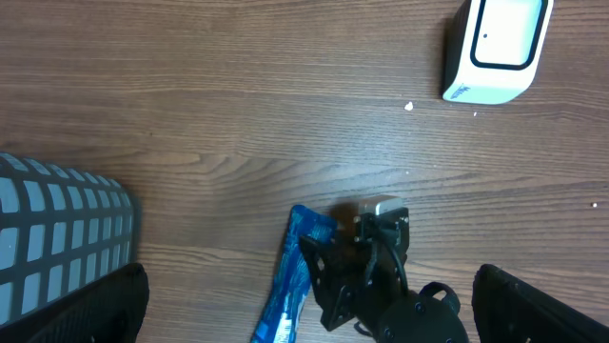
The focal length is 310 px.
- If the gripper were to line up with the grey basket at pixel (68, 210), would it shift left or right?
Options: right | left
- left
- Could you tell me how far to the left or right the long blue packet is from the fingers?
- 0.7cm to the right
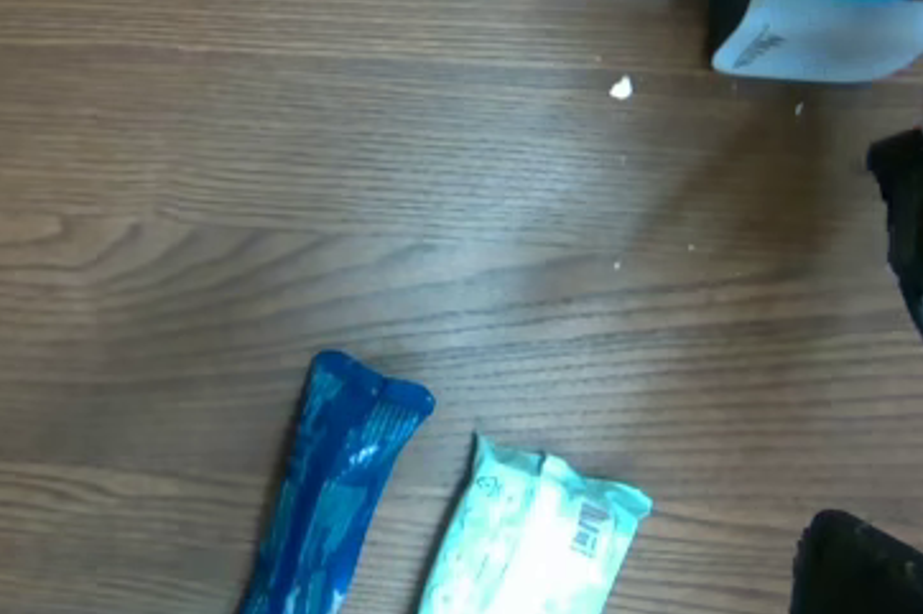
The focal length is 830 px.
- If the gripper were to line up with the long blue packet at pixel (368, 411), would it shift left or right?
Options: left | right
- right
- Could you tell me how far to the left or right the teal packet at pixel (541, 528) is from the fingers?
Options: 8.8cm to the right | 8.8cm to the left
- 8.8cm to the right
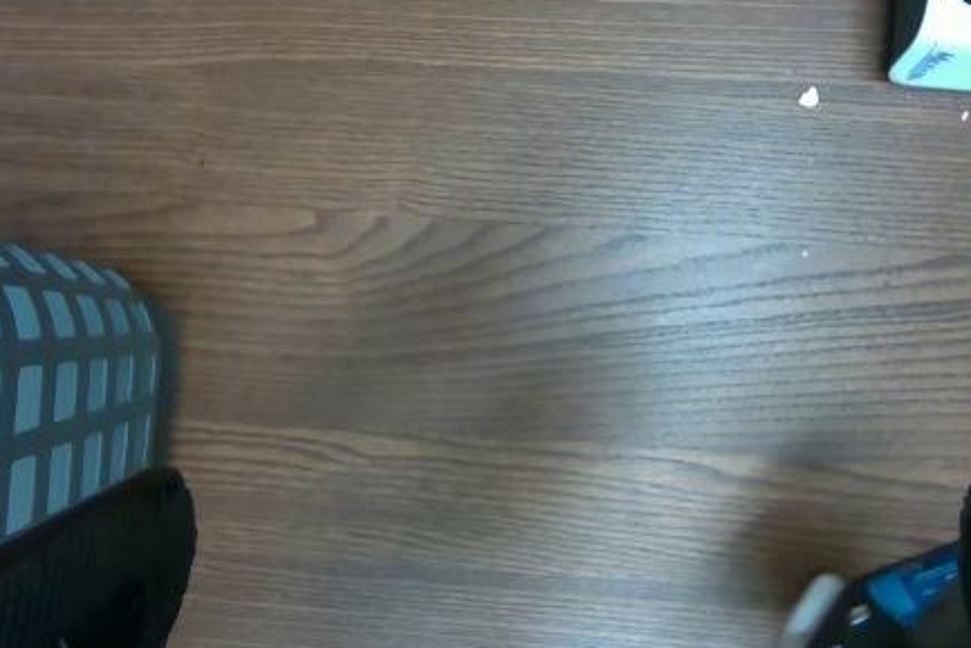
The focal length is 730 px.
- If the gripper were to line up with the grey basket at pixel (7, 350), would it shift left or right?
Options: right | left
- left
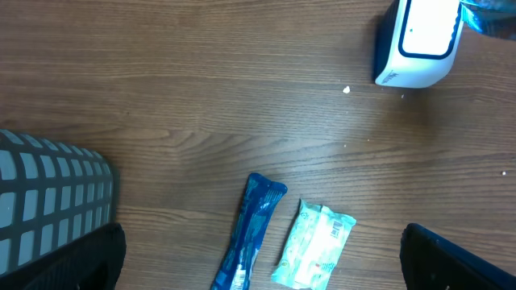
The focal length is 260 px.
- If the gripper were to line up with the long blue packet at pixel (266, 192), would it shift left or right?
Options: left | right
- right
